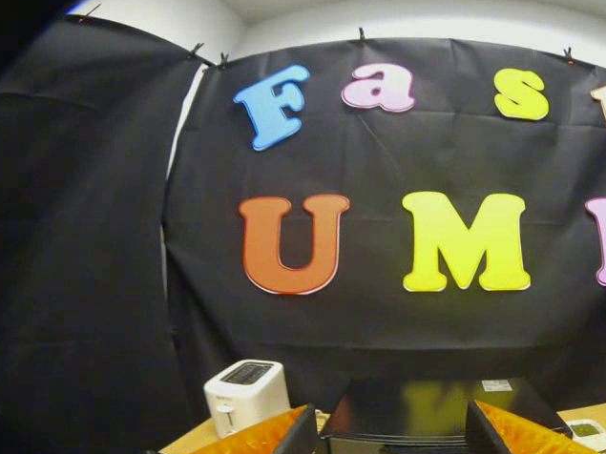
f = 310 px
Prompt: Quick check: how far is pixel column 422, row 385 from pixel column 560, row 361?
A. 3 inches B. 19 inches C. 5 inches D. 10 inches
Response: B

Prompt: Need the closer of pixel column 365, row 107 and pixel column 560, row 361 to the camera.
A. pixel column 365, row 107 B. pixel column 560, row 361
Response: B

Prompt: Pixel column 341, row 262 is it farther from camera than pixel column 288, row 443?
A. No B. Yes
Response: B

